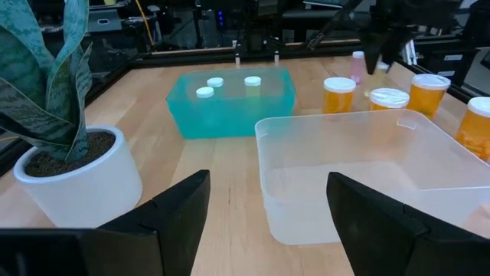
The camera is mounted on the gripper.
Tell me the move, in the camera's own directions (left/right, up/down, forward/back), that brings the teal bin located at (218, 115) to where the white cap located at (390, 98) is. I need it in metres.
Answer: Right by 0.228 meters, then up by 0.017 meters, then back by 0.048 meters
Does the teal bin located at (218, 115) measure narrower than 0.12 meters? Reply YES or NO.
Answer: NO
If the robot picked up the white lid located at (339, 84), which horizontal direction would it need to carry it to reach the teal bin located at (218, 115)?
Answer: Left
